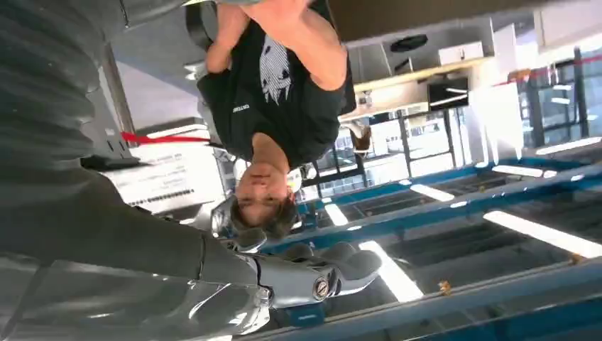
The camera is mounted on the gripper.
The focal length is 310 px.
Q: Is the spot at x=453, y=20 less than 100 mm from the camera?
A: no
